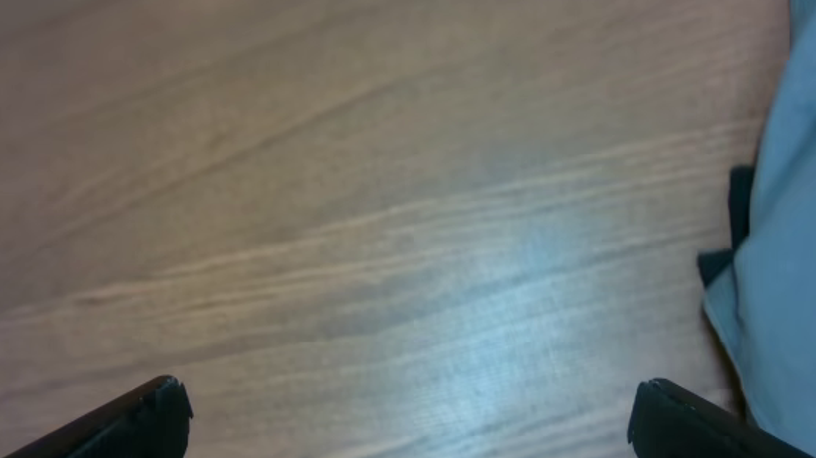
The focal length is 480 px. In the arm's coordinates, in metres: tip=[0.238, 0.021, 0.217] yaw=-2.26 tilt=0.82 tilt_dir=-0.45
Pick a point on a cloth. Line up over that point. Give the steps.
Cloth: pixel (793, 298)
Going straight down, the gripper lands at: (498, 407)
Gap right in the image ≈ 0.151 m
Gap up in the image ≈ 0.051 m
Image right, in the arm's axes = (cos(yaw), sin(yaw)) = (cos(-2.26), sin(-2.26)) = (-0.636, -0.772)
Image up, in the arm's axes = (-sin(yaw), cos(yaw)) = (0.772, -0.636)
Move = gap right × image right + gap up × image up = 0.151 × (-0.636, -0.772) + 0.051 × (0.772, -0.636) = (-0.057, -0.149) m
Target = tip + move = (0.238, 0.021) + (-0.057, -0.149) = (0.181, -0.128) m
Distance to move = √((-0.057)² + (-0.149)²) = 0.160 m
Lined up already (within 0.02 m)? 0.160 ≥ 0.02, so no
